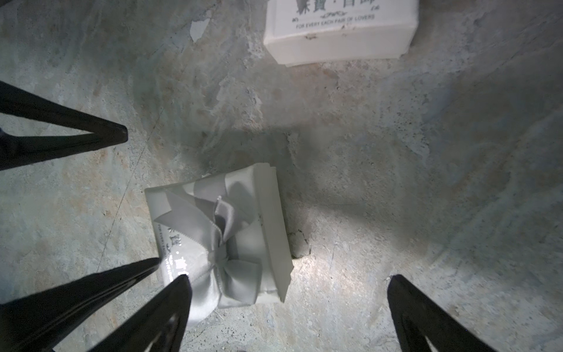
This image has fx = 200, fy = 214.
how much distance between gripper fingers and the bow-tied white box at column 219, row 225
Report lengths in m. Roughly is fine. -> 0.05 m.
